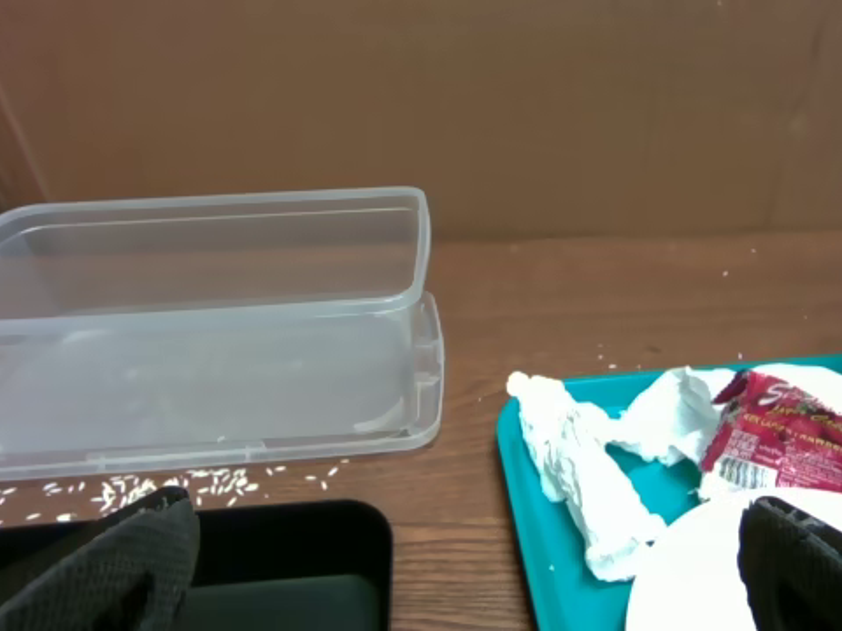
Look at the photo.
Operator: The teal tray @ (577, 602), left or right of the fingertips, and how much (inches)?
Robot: right: 2 in
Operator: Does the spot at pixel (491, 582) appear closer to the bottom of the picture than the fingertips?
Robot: yes
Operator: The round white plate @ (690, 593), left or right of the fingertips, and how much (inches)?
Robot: right: 4 in
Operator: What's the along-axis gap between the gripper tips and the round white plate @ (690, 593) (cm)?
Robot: 10 cm
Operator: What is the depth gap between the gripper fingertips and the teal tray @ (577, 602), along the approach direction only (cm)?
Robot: 10 cm
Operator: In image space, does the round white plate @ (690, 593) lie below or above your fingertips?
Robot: below
